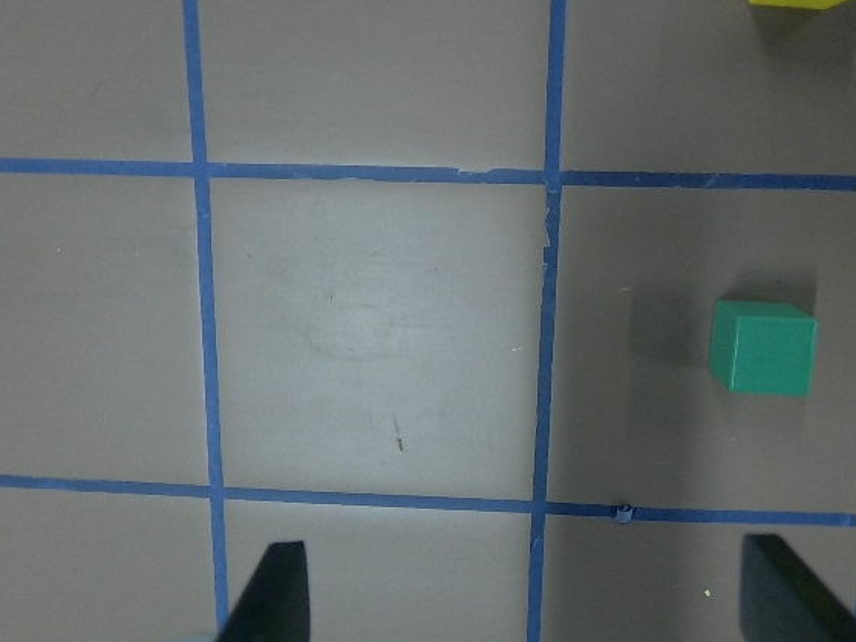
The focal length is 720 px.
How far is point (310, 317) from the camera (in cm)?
50.3
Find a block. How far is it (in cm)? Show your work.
Position in the image: (763, 342)
Edge pixels: (712, 344), (814, 351)
Size in the image = √((814 − 712)² + (351 − 344)²) = 102 px
True size ≈ 6.2 cm
Distance from the camera = focal length × true size ÷ size in the image = 720 × 6.2 ÷ 102 = 43.8 cm
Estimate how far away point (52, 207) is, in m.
0.49
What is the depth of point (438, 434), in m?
0.52
